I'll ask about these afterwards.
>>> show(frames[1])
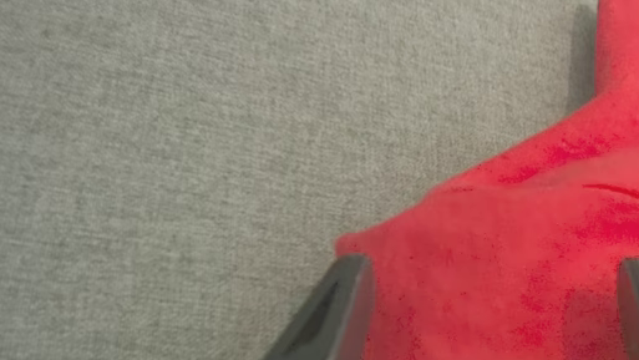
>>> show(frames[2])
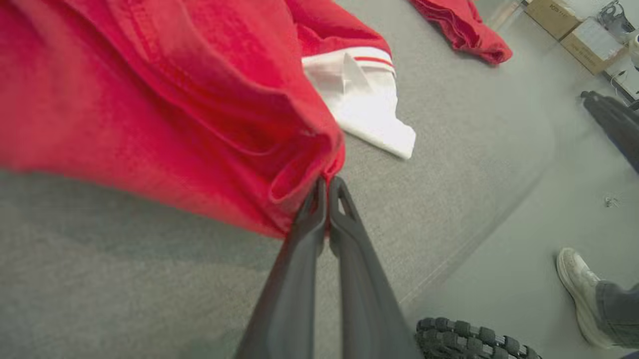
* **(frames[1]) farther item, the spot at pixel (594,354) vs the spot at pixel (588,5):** The spot at pixel (588,5)
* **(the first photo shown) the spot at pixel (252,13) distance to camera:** 18.7cm
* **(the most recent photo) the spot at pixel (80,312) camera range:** 10.7cm
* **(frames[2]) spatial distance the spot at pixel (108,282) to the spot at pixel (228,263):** 5.8cm
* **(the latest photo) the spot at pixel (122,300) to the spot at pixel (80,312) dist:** 1.8cm
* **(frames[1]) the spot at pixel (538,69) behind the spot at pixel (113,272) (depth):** 7.2cm
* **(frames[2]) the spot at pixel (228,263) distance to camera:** 13.9cm
